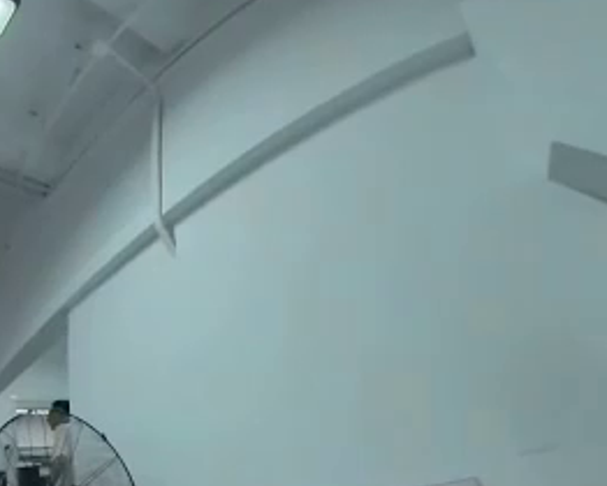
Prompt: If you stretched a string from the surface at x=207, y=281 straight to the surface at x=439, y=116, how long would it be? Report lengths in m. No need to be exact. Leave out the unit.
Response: 0.87

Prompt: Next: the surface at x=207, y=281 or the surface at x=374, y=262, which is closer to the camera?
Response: surface at x=374, y=262

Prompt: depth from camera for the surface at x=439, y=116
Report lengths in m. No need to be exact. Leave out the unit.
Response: 0.96

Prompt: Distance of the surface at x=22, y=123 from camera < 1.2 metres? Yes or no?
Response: no

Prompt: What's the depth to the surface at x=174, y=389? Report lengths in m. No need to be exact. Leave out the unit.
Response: 1.10

